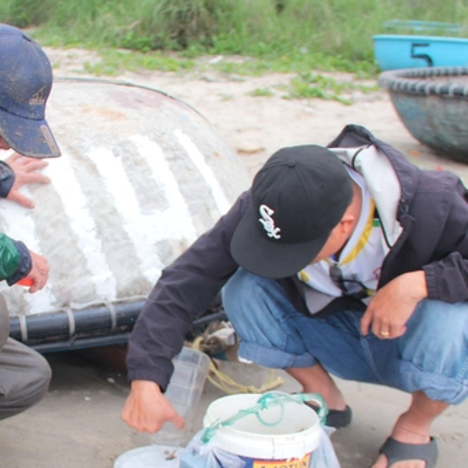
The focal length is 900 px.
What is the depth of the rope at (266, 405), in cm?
227.3
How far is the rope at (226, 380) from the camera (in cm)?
307.6
